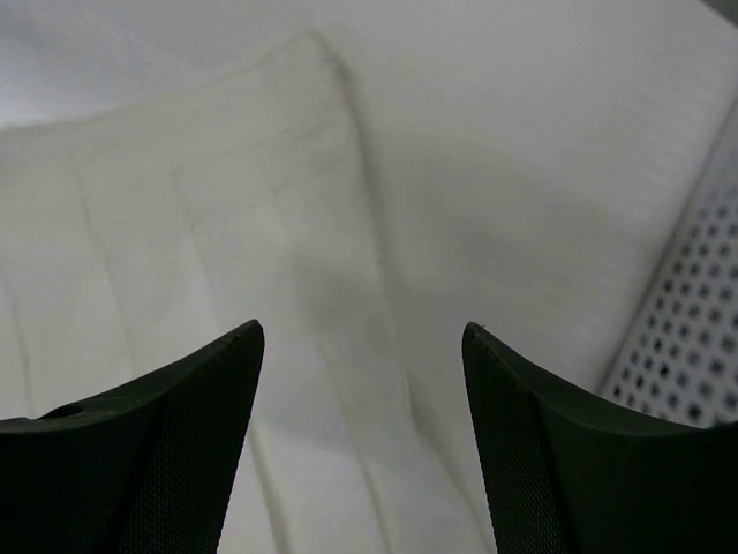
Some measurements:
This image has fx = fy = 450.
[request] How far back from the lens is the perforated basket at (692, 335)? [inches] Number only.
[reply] 8.1
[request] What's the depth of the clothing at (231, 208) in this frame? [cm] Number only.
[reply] 20.7
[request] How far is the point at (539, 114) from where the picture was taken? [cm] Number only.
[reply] 23.3
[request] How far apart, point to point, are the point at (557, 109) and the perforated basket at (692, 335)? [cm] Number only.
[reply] 12.8
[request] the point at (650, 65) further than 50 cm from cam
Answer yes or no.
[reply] no
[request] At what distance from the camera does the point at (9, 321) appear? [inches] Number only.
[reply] 7.6
